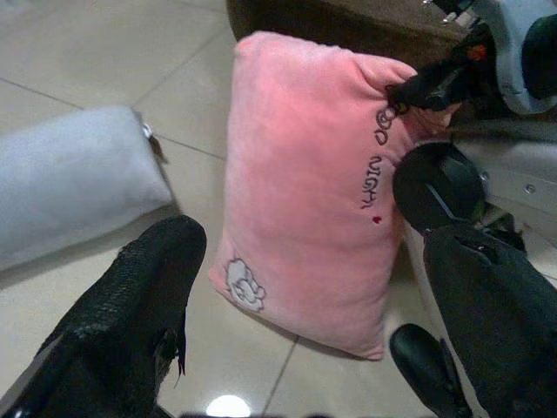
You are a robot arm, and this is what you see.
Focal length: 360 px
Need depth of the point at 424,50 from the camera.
35.4 centimeters

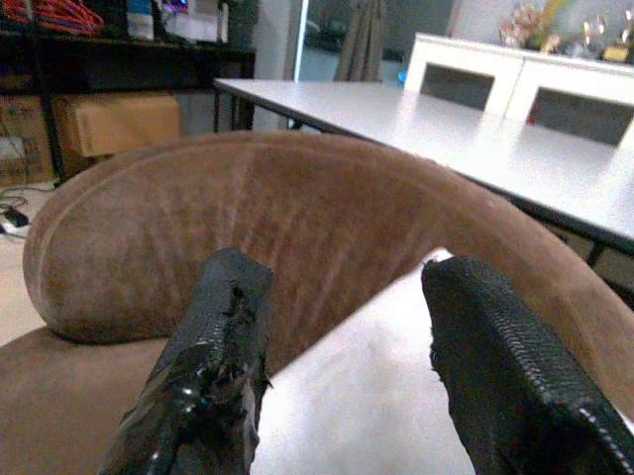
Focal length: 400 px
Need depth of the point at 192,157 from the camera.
63.9 centimeters

